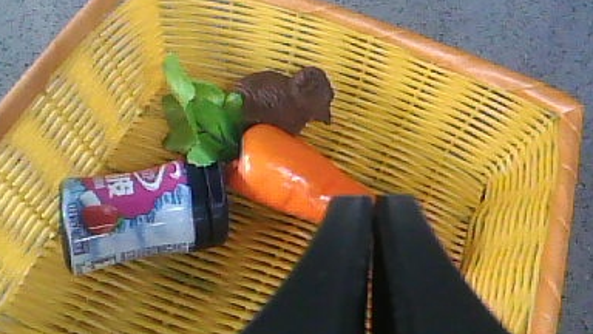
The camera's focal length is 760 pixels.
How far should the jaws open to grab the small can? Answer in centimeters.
Around 4.2 cm.
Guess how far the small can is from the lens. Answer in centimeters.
Around 38.0 cm.
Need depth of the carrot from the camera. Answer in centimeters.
Around 40.0 cm.
